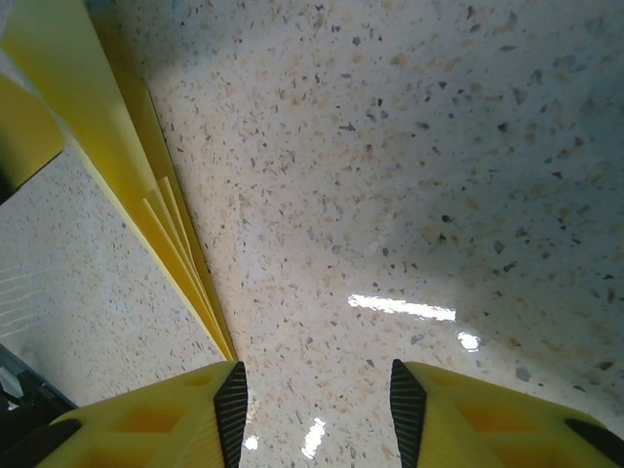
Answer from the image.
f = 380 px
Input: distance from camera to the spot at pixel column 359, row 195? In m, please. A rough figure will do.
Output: 0.11 metres.
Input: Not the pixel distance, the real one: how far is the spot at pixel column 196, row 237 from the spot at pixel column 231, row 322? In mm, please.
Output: 42 millimetres.
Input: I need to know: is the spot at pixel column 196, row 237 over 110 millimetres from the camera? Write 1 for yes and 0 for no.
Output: 1
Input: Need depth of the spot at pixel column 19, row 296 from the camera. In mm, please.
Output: 421 millimetres.
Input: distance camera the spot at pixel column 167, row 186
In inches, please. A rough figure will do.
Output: 6 inches.
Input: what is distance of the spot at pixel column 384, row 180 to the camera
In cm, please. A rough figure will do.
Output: 11 centimetres.
